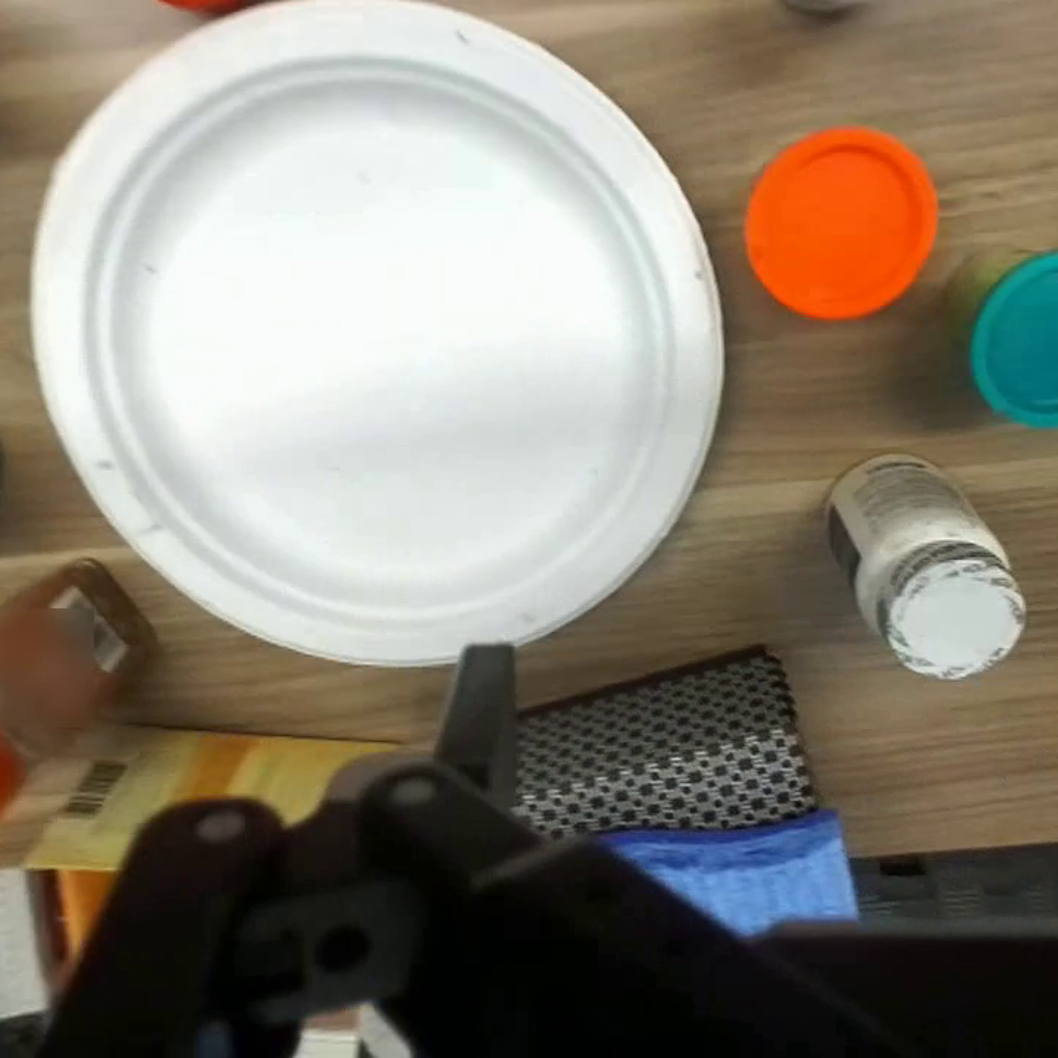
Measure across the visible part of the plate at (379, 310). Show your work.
Actual size ≈ 21.9 cm
Edge pixels: (34, 332), (720, 332)
Apparent size = 720 − 34 = 686 px
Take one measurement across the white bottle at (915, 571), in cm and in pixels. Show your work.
Actual size ≈ 4.4 cm
Edge pixels: (862, 613), (982, 521)
Apparent size = √((982 − 862)² + (613 − 521)²) = 151 px
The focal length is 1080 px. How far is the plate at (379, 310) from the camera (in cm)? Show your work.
Depth = focal length × actual size ÷ apparent size = 1080 × 21.9 ÷ 686 = 34.5 cm
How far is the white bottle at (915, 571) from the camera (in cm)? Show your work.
Depth = focal length × actual size ÷ apparent size = 1080 × 4.4 ÷ 151 = 31.5 cm
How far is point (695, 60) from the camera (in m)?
0.33
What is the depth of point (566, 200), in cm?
33.7
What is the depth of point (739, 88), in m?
0.33
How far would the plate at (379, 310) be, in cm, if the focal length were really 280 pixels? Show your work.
Depth = focal length × actual size ÷ apparent size = 280 × 21.9 ÷ 686 = 8.9 cm
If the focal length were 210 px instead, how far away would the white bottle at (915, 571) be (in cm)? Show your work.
Depth = focal length × actual size ÷ apparent size = 210 × 4.4 ÷ 151 = 6.1 cm
